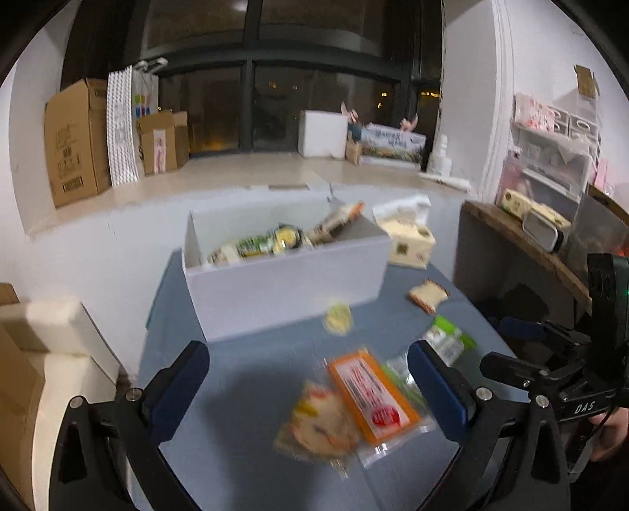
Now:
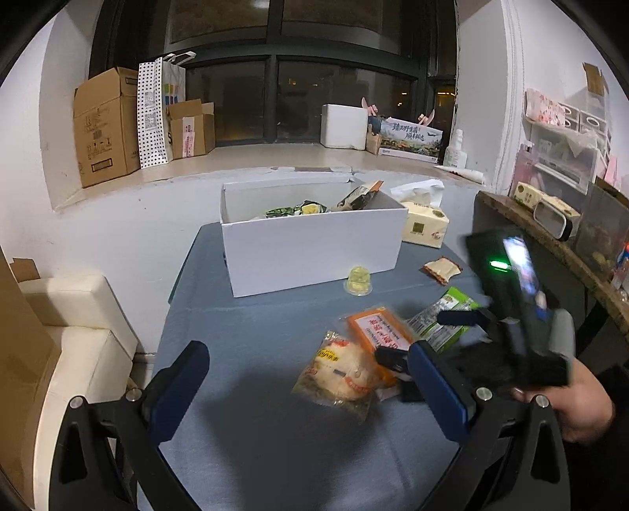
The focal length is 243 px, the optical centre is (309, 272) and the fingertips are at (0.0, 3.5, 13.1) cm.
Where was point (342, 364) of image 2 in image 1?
[322, 419]
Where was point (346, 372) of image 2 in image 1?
[326, 428]
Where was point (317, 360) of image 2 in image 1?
[295, 416]
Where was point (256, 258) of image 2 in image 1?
[225, 304]
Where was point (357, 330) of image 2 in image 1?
[337, 380]
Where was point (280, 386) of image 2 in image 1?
[260, 442]
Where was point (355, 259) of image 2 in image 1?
[334, 293]
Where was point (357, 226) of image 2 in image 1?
[335, 261]
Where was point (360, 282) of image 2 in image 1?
[340, 318]
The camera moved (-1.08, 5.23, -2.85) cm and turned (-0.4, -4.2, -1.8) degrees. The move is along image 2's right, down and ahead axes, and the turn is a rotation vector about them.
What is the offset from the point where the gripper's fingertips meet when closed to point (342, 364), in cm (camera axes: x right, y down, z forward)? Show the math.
Match in image 1: (322, 419)
Lens distortion: too large to triangulate
Depth ≈ 24.3 cm
Right of the camera ≈ 3.5 cm
Down from the camera ≈ 9.8 cm
From the fingertips = (right, down, depth) - fingertips = (3.5, 9.8, 24.3) - (0.0, 3.5, 13.1) = (3.5, 6.3, 11.2) cm
Between the fingers? no
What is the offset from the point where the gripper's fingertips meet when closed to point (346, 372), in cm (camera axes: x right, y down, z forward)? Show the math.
Match in image 1: (326, 428)
Lens distortion: too large to triangulate
Depth ≈ 23.5 cm
Right of the camera ≈ 3.8 cm
Down from the camera ≈ 10.3 cm
From the fingertips = (right, down, depth) - fingertips = (3.8, 10.3, 23.5) - (0.0, 3.5, 13.1) = (3.8, 6.8, 10.4) cm
Between the fingers? no
